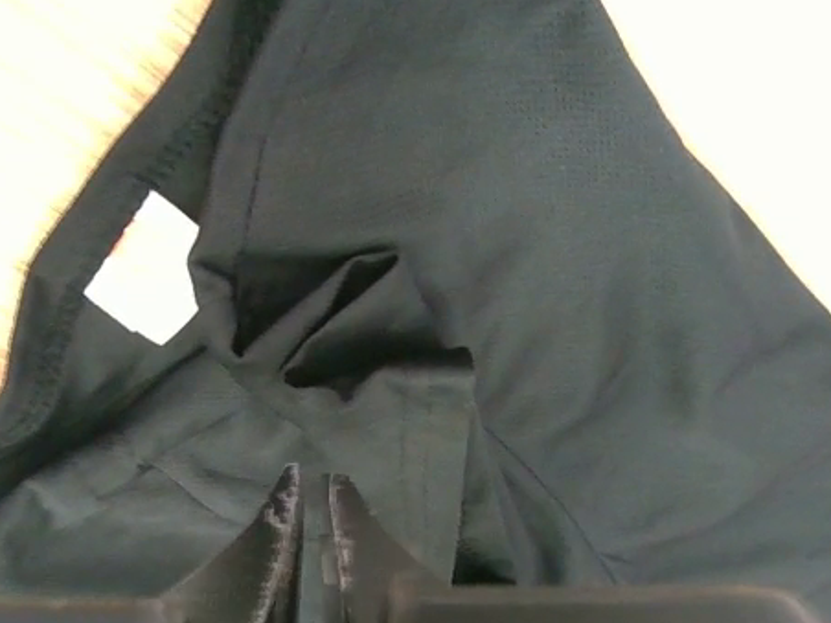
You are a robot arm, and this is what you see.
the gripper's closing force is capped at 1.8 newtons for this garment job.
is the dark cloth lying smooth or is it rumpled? it's rumpled, with folds bunched up near the middle.
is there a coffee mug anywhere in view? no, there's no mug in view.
What distance separates the white neck label at (x=149, y=271) from the camera? Use cm. Roughly is fine. Use a full sentence. The white neck label at (x=149, y=271) appears at a camera distance of 17 cm.
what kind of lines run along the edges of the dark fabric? stitched seams
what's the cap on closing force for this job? it's capped at 1.8 newtons.
How wide do my fingers need to spread to hold the white neck label at (x=149, y=271)? Use cm. Roughly is fine. Use a full sentence. The white neck label at (x=149, y=271) is approximately 2 cm in width.
